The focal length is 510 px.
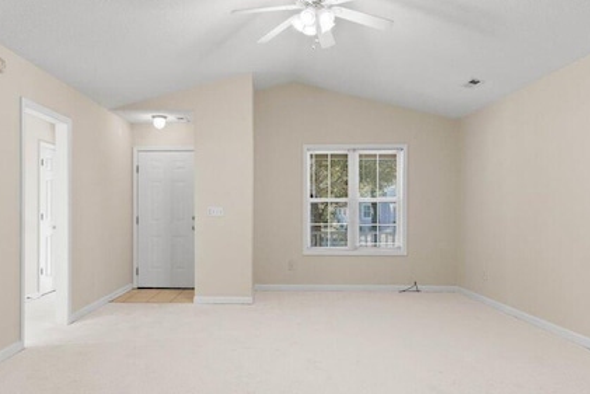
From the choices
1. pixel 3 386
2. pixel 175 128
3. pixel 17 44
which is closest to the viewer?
pixel 3 386

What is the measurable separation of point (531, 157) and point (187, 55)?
3.57 meters

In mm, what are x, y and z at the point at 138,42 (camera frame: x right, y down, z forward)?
(-1355, -1330, 4319)

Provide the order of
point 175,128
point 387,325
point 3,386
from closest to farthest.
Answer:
1. point 3,386
2. point 387,325
3. point 175,128

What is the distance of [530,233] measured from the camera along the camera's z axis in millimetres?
5311

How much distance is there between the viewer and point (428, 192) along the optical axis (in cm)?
722

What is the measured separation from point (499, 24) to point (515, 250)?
8.48ft

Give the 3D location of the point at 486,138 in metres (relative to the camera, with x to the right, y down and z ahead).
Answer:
(2.30, -0.71, 6.35)

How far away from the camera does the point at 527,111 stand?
5381 mm

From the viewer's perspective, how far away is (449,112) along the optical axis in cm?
694

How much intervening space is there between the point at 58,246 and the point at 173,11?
2683 millimetres

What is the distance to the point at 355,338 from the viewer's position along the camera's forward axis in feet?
14.9

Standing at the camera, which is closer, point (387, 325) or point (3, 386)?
point (3, 386)

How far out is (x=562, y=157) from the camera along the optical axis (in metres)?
4.76

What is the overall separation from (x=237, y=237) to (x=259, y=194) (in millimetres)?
1234

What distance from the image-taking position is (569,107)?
4.66m

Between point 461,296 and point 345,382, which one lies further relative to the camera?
point 461,296

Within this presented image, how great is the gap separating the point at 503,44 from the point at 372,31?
1110 mm

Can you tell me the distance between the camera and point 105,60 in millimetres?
4545

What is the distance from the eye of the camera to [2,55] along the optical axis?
3731 millimetres

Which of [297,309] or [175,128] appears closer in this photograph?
[297,309]

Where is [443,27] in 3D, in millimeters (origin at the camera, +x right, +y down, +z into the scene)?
(1211, -1393, 4285)

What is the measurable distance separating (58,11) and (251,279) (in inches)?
146
